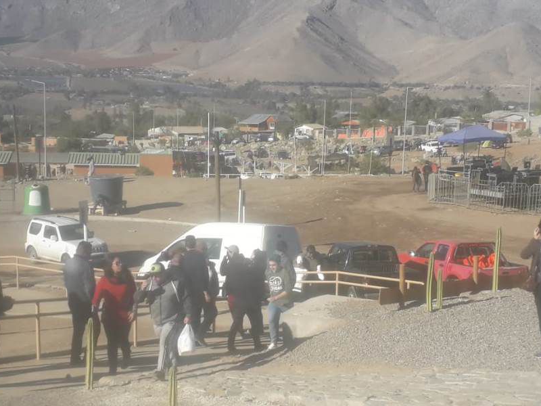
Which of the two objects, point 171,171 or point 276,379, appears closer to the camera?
point 276,379

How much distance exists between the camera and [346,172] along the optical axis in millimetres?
56173

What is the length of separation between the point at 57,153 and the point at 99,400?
60.9 m

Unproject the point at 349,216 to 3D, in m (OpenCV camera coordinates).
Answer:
(3.21, 0.53, 31.92)

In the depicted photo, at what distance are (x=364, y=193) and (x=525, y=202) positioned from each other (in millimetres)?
9862

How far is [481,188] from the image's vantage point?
30759 mm

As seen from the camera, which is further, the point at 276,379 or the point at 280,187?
the point at 280,187

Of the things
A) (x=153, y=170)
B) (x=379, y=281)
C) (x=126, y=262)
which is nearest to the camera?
(x=379, y=281)

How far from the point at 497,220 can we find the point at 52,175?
38.2 metres

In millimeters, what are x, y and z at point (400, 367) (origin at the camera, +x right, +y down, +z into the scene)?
(1386, 1746, 8426)

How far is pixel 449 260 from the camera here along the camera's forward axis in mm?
15781

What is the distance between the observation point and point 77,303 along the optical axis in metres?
9.34

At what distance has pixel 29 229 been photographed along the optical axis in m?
23.2

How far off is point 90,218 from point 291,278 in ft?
74.8

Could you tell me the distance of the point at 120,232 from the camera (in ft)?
96.2

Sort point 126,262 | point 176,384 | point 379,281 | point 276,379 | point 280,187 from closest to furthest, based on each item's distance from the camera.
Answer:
1. point 176,384
2. point 276,379
3. point 379,281
4. point 126,262
5. point 280,187

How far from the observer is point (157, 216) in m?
33.6

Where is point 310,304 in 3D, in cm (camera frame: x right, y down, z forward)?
(57, 144, 1118)

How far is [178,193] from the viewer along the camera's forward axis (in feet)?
131

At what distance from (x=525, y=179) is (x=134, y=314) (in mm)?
23636

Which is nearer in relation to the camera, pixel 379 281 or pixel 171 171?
pixel 379 281

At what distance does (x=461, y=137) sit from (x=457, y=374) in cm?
2622

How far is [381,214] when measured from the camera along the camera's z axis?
31.8 metres
